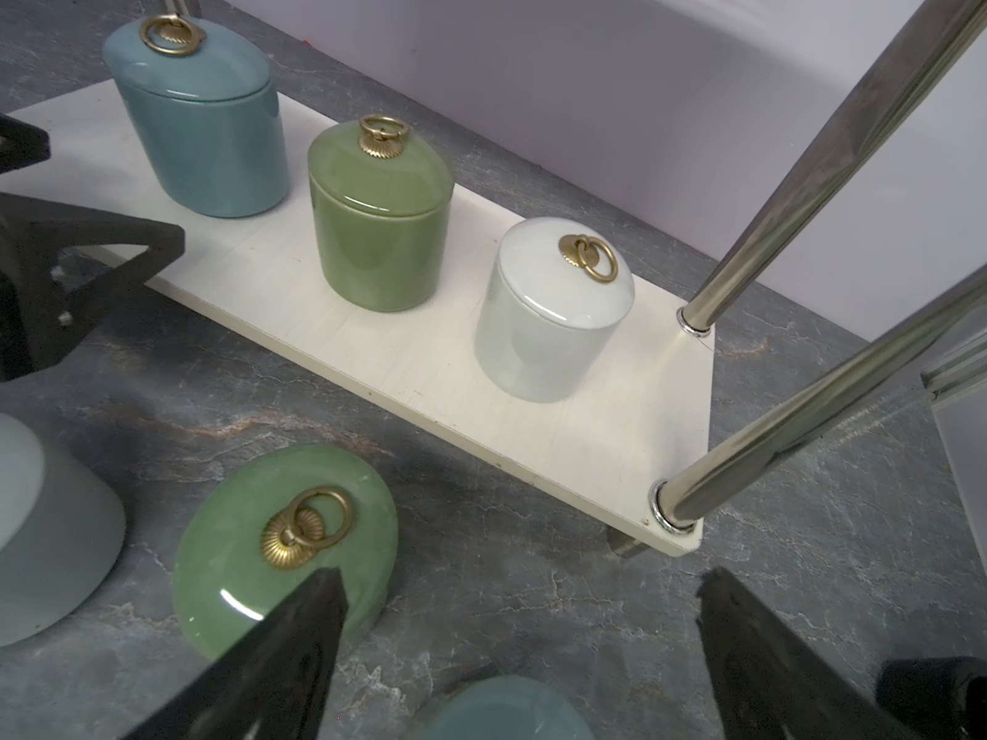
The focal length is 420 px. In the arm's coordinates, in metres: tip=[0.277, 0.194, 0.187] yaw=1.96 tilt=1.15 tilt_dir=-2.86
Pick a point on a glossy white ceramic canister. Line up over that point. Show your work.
Glossy white ceramic canister: at (548, 345)
Going straight down, the gripper lands at: (438, 665)
Offset right in the image ~ 0.028 m
Offset up in the image ~ 0.117 m
Image right, in the arm's axes = (cos(yaw), sin(yaw)) = (cos(1.96), sin(1.96)) = (-0.379, 0.925)
Image up, in the arm's axes = (-sin(yaw), cos(yaw)) = (-0.925, -0.379)
Move = offset right * image right + offset up * image up = 0.028 * (-0.379, 0.925) + 0.117 * (-0.925, -0.379) = (-0.119, -0.018) m
Target = tip + move = (0.277, 0.194) + (-0.119, -0.018) = (0.158, 0.176) m
Length of the move = sqrt((-0.119)**2 + (-0.018)**2) = 0.120 m
Lined up before the move (within 0.02 m)? 0.120 >= 0.02, so no
